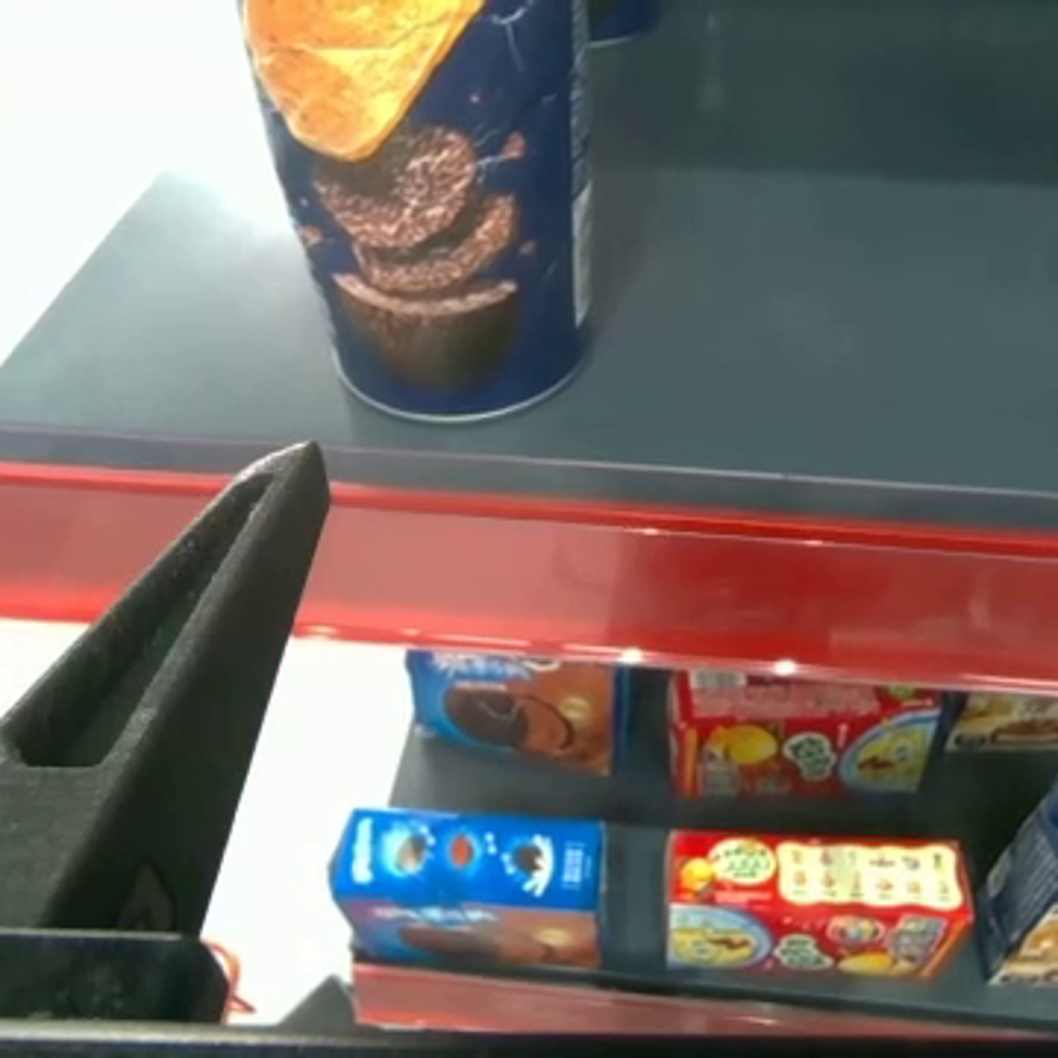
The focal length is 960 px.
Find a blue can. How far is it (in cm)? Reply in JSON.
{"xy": [430, 136], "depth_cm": 17.6}
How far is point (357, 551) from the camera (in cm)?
22.2
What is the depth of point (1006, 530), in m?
0.210
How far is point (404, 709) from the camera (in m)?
0.622
